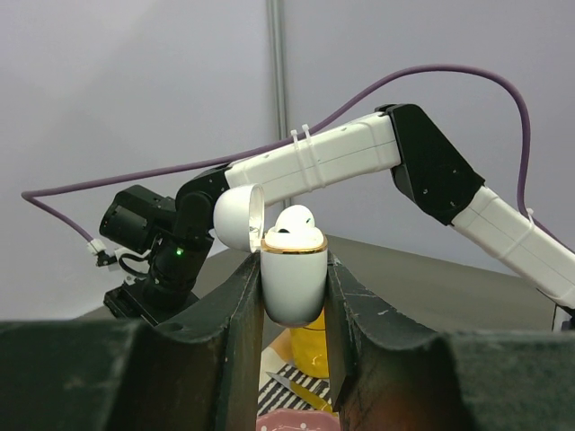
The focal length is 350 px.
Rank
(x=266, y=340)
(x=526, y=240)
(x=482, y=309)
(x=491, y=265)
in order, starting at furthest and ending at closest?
(x=491, y=265)
(x=482, y=309)
(x=266, y=340)
(x=526, y=240)

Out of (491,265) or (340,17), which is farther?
(340,17)

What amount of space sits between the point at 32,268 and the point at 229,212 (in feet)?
2.208

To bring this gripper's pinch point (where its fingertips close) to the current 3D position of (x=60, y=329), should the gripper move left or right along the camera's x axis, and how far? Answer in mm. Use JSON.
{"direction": "left", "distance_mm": 24}

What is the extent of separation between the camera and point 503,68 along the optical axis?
676mm

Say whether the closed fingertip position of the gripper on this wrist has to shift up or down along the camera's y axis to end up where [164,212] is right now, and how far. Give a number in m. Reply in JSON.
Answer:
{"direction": "up", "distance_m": 0.023}

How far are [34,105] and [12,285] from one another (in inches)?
12.31

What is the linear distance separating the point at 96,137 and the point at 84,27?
19.5cm

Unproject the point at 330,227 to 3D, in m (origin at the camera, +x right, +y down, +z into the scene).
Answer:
(0.115, 0.035, 1.062)

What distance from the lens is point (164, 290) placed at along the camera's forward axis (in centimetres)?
41.9

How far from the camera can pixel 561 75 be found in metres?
0.625

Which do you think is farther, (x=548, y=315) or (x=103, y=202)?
(x=103, y=202)

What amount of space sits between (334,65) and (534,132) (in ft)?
1.580

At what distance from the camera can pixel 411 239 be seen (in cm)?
90.2

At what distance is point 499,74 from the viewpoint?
681 mm

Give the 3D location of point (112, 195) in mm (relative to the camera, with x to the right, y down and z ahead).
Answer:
(-368, -43, 716)

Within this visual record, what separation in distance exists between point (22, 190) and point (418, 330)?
0.720 meters

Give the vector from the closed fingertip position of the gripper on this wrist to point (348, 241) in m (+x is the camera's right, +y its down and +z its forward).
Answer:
(0.148, 0.050, 0.786)

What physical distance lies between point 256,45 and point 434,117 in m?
0.508

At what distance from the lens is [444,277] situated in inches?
28.72

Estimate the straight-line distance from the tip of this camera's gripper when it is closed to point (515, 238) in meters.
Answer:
0.311

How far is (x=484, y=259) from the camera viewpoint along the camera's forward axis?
79.6cm

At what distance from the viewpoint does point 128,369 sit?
35 mm

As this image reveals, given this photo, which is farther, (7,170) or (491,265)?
(491,265)

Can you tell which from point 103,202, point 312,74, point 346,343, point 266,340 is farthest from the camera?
point 312,74

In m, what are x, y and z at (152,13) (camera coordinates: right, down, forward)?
(-0.287, -0.416, 0.713)

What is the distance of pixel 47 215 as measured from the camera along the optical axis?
0.630 m
